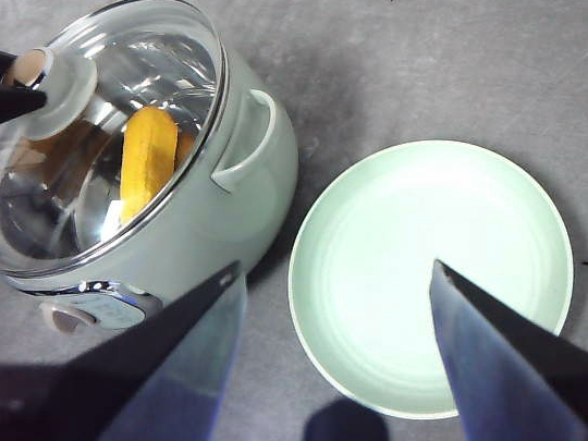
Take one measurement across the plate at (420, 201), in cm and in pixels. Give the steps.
Physical size ~ 19.9 cm
Edge pixels: (312, 362), (537, 183)
Apparent size = sqrt((537 - 312)**2 + (362 - 183)**2) = 288 px
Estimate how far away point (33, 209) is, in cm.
40.1
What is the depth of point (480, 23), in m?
0.461
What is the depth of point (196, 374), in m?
0.095
